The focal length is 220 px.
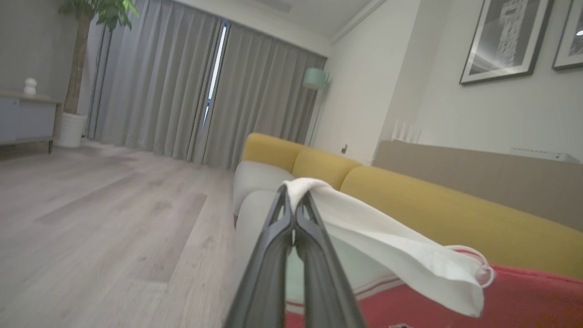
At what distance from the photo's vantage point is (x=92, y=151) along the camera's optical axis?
2.35 meters

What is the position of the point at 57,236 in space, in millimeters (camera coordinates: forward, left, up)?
(950, 1054, -284)

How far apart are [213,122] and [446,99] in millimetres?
2794

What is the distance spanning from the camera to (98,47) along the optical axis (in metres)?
2.66

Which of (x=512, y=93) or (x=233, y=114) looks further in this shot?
(x=233, y=114)

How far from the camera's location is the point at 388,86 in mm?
1755

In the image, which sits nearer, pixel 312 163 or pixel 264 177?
pixel 264 177

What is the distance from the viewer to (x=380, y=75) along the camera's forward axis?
1905 millimetres

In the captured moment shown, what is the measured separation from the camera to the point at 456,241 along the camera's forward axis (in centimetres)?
70.0

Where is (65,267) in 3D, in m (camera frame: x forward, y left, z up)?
(0.803, 0.861, -0.359)

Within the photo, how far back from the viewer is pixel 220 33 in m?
3.02

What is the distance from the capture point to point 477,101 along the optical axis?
1.30 meters

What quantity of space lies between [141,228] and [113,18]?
7.244 ft

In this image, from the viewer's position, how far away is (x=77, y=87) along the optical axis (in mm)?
2213

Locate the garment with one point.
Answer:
(391, 248)

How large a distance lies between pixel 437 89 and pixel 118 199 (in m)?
2.38

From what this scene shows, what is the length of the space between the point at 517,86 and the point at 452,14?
912 millimetres

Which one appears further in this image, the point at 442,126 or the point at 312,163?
the point at 312,163
